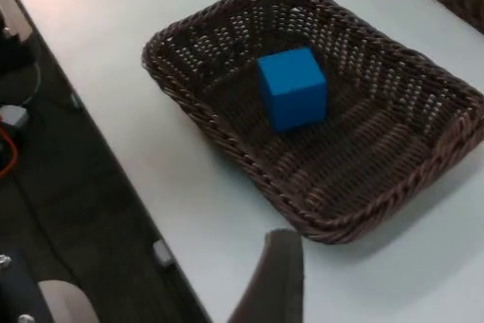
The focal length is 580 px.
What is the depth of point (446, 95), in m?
0.48
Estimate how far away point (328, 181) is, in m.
0.49
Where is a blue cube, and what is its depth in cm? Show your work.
Pixel: (290, 76)
Edge pixels: (283, 51), (303, 124)
Size in pixels = √((303 - 283)² + (124 - 51)²) = 76 px
Physical size ≈ 6.9 cm
Distance = focal length · physical size / size in pixels = 580 · 6.9 / 76 = 52.7 cm
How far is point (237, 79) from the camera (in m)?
0.59
